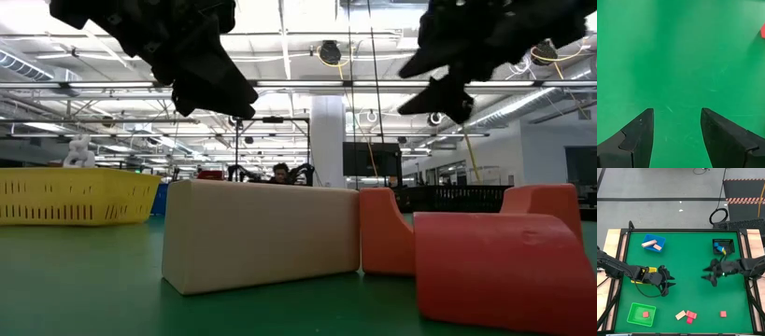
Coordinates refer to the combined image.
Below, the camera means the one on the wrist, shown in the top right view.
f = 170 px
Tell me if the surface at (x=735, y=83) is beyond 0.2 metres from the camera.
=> yes
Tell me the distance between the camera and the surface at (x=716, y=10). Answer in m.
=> 0.400 metres or so.
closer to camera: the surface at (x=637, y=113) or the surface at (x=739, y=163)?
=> The surface at (x=739, y=163) is nearer.
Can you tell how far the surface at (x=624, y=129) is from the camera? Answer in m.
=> Somewhere near 0.073 metres.
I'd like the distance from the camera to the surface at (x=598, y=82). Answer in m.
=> About 0.231 metres from the camera.
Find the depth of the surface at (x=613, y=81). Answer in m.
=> I'd estimate 0.238 metres.
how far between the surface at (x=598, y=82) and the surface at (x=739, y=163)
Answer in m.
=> Roughly 0.219 metres.
